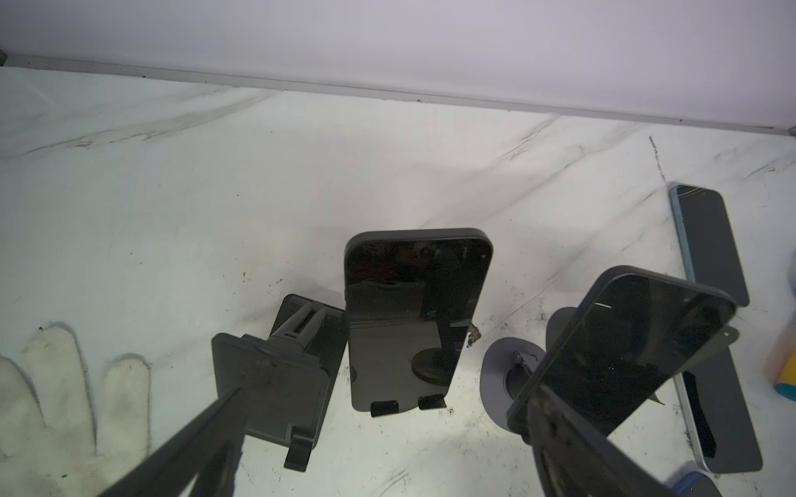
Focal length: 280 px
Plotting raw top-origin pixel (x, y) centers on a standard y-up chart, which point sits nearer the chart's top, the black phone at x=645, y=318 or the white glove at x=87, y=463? The white glove
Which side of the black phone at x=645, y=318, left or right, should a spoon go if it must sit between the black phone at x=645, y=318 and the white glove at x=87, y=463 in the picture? Left
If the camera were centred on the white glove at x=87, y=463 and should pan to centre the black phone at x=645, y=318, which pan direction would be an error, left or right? Left
